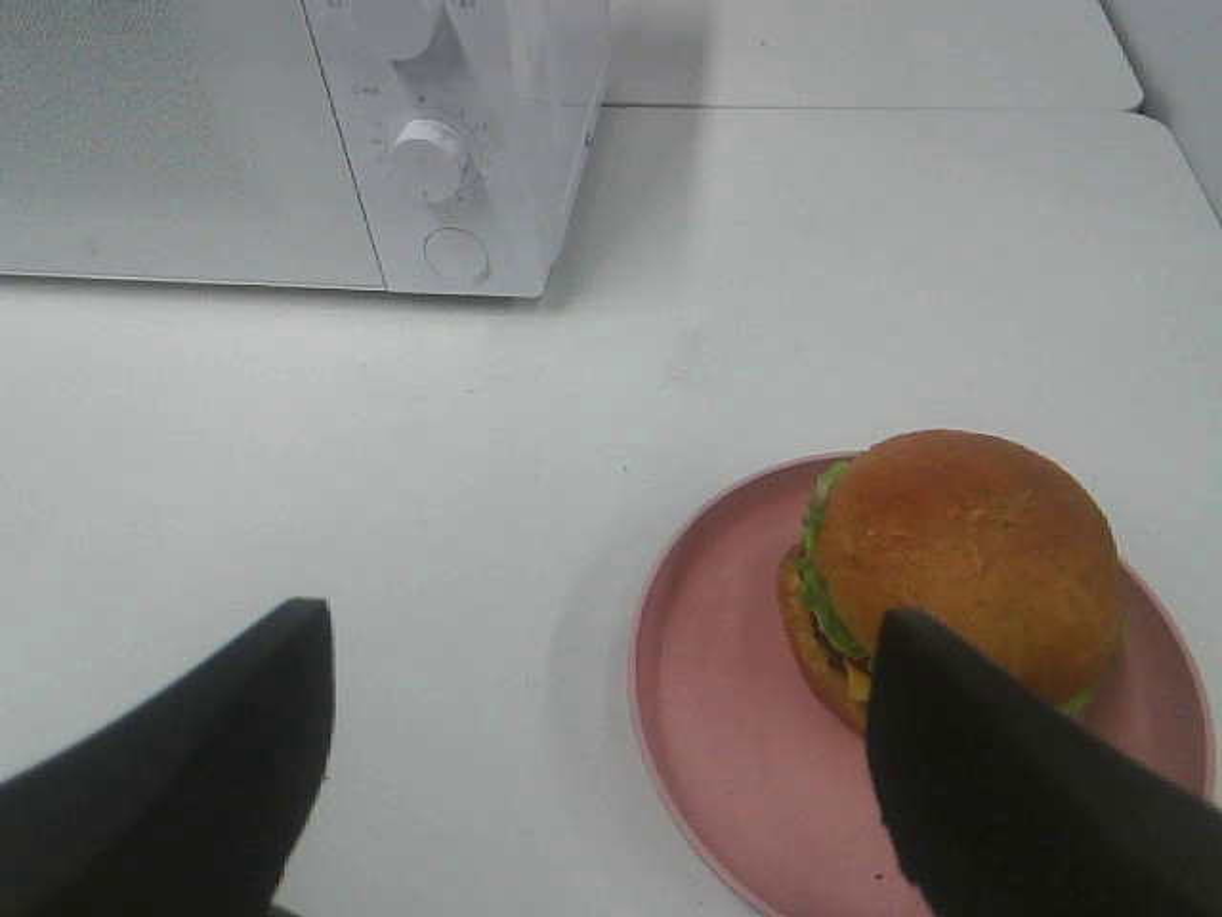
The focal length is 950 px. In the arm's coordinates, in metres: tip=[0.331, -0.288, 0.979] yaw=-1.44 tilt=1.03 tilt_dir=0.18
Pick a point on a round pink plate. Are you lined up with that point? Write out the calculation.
Round pink plate: pixel (716, 717)
Going straight down, the gripper lands: below the picture
Offset right in the picture ≈ 0.028 m
Offset up in the picture ≈ 0.089 m
Picture right, in the arm's axes = (cos(yaw), sin(yaw)) = (cos(-1.44), sin(-1.44)) = (0.130, -0.991)
Picture up, in the arm's axes = (-sin(yaw), cos(yaw)) = (0.991, 0.130)
Move = offset right * picture right + offset up * picture up = 0.028 * (0.130, -0.991) + 0.089 * (0.991, 0.130) = (0.092, -0.016) m
Goal = tip + move = (0.331, -0.288) + (0.092, -0.016) = (0.423, -0.304) m
Distance to move = sqrt(0.092^2 + (-0.016)^2) = 0.093 m
Lined up (within 0.02 m)? 0.093 >= 0.02, so no
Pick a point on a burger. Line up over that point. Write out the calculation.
Burger: pixel (965, 545)
Going straight down, the gripper lands: below the picture
Offset right in the picture ≈ 0.103 m
Offset up in the picture ≈ 0.104 m
Picture right, in the arm's axes = (cos(yaw), sin(yaw)) = (cos(-1.44), sin(-1.44)) = (0.130, -0.991)
Picture up, in the arm's axes = (-sin(yaw), cos(yaw)) = (0.991, 0.130)
Move = offset right * picture right + offset up * picture up = 0.103 * (0.130, -0.991) + 0.104 * (0.991, 0.130) = (0.116, -0.089) m
Goal = tip + move = (0.331, -0.288) + (0.116, -0.089) = (0.447, -0.377) m
Distance to move = sqrt(0.116^2 + (-0.089)^2) = 0.146 m
Lined up before moving (within 0.02 m)? 0.146 >= 0.02, so no
